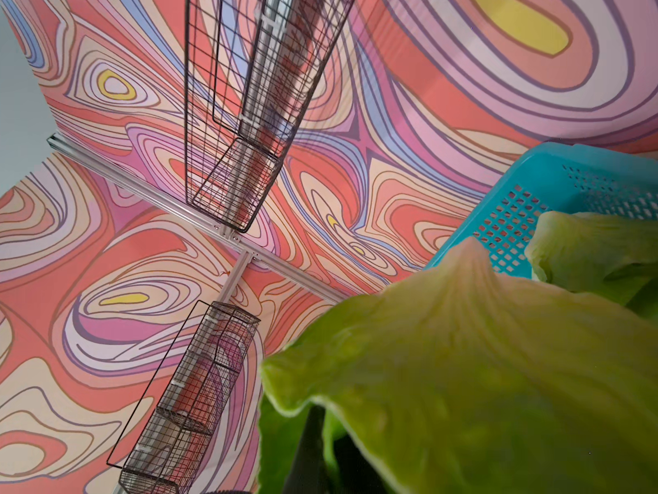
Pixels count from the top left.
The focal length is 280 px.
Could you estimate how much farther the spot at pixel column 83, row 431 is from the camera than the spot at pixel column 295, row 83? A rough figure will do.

Seen from the camera, the spot at pixel column 83, row 431 lies further off than the spot at pixel column 295, row 83 by about 0.18 meters.

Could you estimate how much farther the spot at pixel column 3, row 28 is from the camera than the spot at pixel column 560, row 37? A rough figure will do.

Seen from the camera, the spot at pixel column 3, row 28 lies further off than the spot at pixel column 560, row 37 by about 0.24 meters.

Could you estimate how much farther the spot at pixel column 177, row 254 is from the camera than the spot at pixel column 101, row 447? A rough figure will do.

Seen from the camera, the spot at pixel column 177, row 254 lies further off than the spot at pixel column 101, row 447 by about 0.19 meters.

